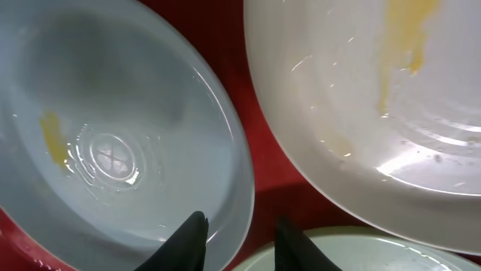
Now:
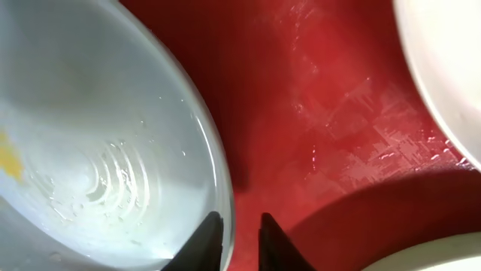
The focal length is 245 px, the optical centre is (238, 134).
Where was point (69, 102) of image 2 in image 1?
[61, 99]
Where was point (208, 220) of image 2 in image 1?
on the gripper
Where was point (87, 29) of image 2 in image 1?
[82, 51]
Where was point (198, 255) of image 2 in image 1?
on the gripper
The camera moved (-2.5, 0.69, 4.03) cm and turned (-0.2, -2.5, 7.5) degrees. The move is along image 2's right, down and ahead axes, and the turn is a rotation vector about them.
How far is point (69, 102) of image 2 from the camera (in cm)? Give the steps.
In image 1: (61, 99)
Lens distortion: small
Without the rotation = (61, 99) rotated by (0.2, 2.5, -7.5) degrees = (74, 121)
Parallax in y = 121 − 102 = 19 px
Pixels from centre = 121 − 134 = -13 px
Depth = (focal length × move down − pixels from centre × move ahead) ÷ parallax = (245 × 0.69 − (-13) × 4.03) ÷ 19 = (169.05 − (-52.39)) ÷ 19 = 221.44 ÷ 19 = 11.7 cm
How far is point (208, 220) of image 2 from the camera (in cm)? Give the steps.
In image 1: it moves with the camera, so can't triangulate
Estimated depth ≈ 8.3 cm
